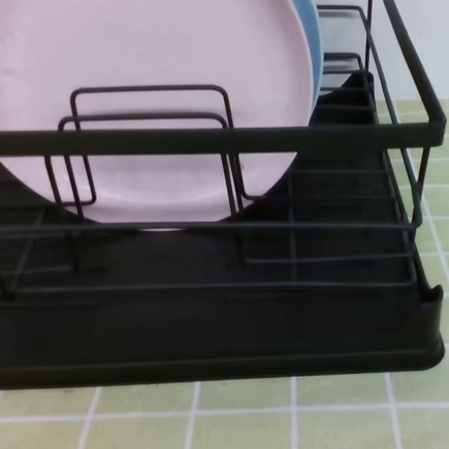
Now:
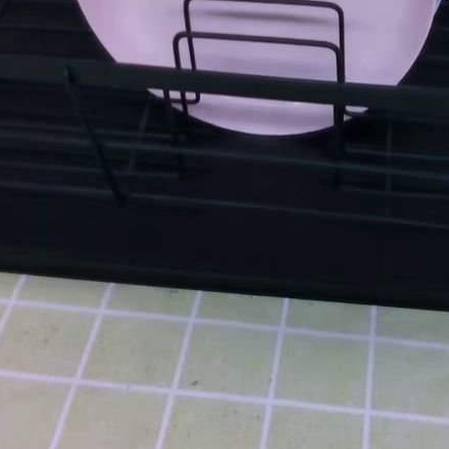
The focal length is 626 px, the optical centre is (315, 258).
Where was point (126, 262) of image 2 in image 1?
[14, 363]
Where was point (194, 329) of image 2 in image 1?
[92, 427]
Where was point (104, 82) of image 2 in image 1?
out of view
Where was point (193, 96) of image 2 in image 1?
[88, 195]
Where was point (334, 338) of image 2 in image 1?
[252, 414]
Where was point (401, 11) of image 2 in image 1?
[282, 95]
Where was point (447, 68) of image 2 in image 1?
[342, 160]
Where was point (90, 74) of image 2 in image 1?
out of view
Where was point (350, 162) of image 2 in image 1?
[255, 244]
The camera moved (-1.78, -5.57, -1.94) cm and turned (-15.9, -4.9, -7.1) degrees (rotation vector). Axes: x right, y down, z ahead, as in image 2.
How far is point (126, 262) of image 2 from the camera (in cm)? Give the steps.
In image 1: (14, 363)
Lens distortion: small
Corrected for the turn = (14, 363) rotated by (15.9, 4.9, 7.1) degrees = (78, 154)
Disparity in y = 154 - 262 = -108 px
Pixels from centre = 154 - 258 = -104 px
Depth = (focal length × move down - pixels from centre × move ahead) / disparity = (626 × (-5.57) - (-104) × (-1.94)) / (-108) = (-3486.82 - 201.76) / (-108) = -3688.58 / (-108) = 34.2 cm
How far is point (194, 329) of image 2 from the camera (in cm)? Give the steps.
In image 1: (92, 427)
Lens distortion: small
Corrected for the turn = (92, 427) rotated by (15.9, 4.9, 7.1) degrees = (149, 224)
Disparity in y = 224 - 329 = -105 px
Pixels from centre = 224 - 258 = -34 px
Depth = (focal length × move down - pixels from centre × move ahead) / disparity = (626 × (-5.57) - (-34) × (-1.94)) / (-105) = (-3486.82 - 65.96) / (-105) = -3552.78 / (-105) = 33.8 cm
